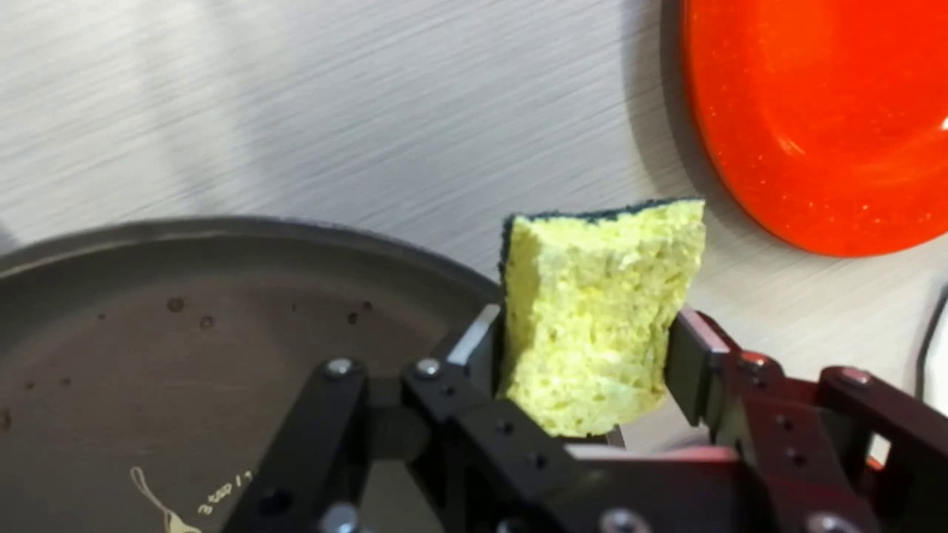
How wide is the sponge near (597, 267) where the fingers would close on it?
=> That'd be about 4.5 cm.
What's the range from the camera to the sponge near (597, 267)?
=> The sponge near (597, 267) sits about 13.4 cm away.
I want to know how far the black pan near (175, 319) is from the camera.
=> 21.0 cm or so.
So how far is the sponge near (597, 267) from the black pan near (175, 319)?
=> About 16.6 cm apart.
